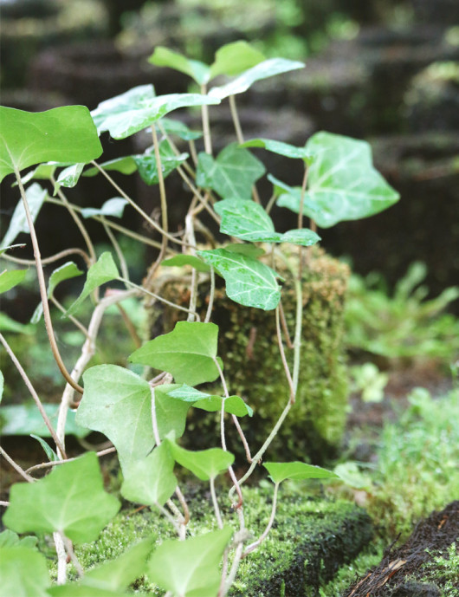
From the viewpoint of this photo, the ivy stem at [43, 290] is 43.8 centimetres away.
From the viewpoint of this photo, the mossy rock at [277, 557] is 46.0 centimetres away.
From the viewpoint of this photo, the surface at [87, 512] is 37.2 centimetres away.
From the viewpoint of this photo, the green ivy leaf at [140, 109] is 46.6 centimetres away.
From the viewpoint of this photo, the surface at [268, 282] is 47.0 centimetres away.
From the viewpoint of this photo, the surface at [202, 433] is 57.3 centimetres away.
